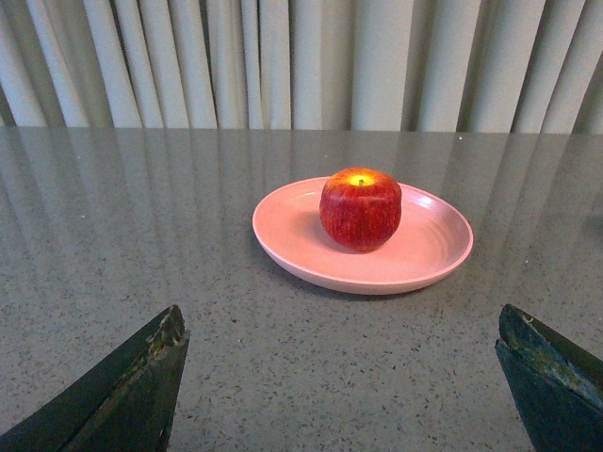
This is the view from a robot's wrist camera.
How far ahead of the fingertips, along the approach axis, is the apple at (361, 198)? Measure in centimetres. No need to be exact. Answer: about 20 cm
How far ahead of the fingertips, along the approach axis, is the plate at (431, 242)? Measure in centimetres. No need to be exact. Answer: about 22 cm
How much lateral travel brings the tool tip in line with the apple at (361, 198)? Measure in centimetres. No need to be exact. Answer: right by 4 cm
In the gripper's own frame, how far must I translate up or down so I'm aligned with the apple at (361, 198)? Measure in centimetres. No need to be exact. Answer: down by 6 cm
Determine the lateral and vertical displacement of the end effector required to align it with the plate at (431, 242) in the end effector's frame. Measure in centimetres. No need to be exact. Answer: right by 11 cm, down by 11 cm
